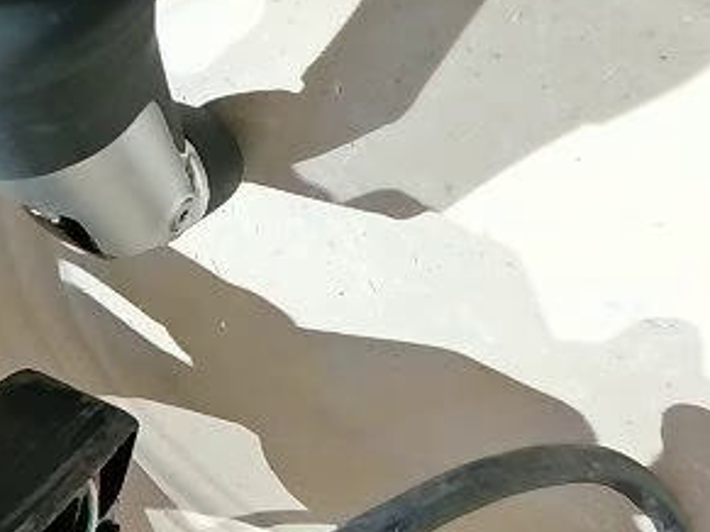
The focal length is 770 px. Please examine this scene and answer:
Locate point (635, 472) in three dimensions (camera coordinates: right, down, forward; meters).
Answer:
(0.050, 0.037, 0.150)

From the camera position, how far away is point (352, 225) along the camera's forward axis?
0.15 meters

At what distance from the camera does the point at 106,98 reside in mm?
75

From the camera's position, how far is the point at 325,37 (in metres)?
0.13

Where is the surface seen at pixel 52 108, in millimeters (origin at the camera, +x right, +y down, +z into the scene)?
(-29, -15, 72)

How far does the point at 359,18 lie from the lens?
0.406 ft

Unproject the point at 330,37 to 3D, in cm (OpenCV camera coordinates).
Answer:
(-0.4, -3.8, 12.6)

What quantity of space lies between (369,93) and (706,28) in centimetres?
5.2

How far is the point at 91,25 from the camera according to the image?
2.48 inches

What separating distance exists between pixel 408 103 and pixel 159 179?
4.6 centimetres

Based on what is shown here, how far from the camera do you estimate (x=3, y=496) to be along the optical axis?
0.236ft

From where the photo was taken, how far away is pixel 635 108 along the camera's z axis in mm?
121

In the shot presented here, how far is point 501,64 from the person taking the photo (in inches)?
4.86

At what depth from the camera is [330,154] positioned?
0.465 feet
